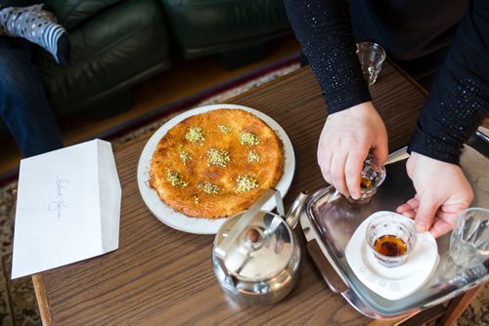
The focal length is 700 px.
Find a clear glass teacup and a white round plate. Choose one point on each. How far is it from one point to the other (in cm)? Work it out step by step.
Clear glass teacup: at (391, 238), depth ~ 107.0 cm
White round plate: at (194, 222), depth ~ 113.5 cm
Offset across the image ~ 30.9 cm
Depth offset = 113.5 - 107.0 = 6.5 cm
Straight-line distance = sqrt(offset across the image**2 + depth offset**2) = sqrt(30.9**2 + 6.5**2) = 31.6 cm
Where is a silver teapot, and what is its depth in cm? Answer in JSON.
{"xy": [257, 254], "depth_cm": 99.1}
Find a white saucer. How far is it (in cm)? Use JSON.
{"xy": [396, 274], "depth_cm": 103.5}
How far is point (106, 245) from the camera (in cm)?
113.9
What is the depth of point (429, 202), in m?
1.042
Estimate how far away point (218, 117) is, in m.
1.272
